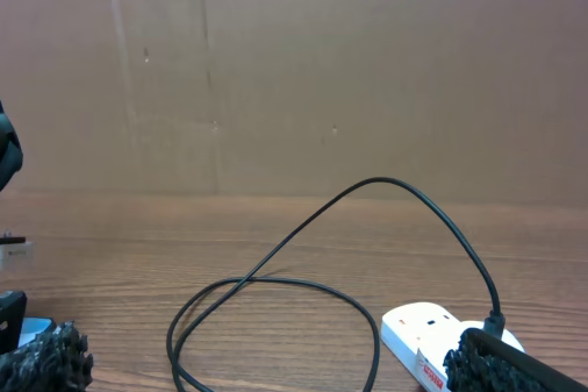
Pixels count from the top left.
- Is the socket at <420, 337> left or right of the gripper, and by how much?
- 11.8 centimetres to the right.
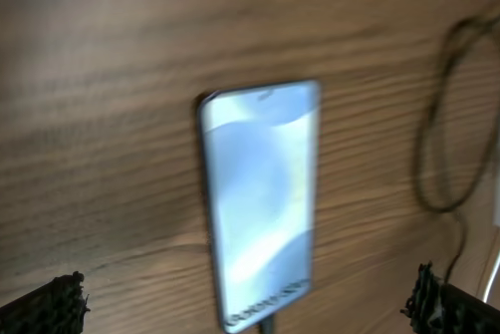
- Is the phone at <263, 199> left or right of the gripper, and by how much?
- 1.6 centimetres to the right.
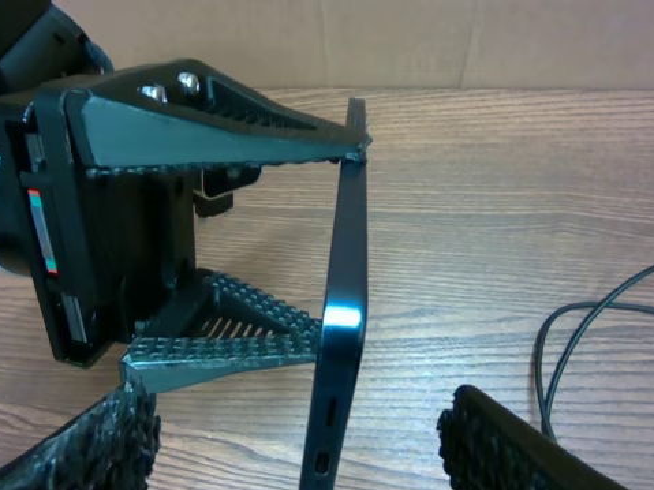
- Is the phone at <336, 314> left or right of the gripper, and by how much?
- 0.5 centimetres to the right.
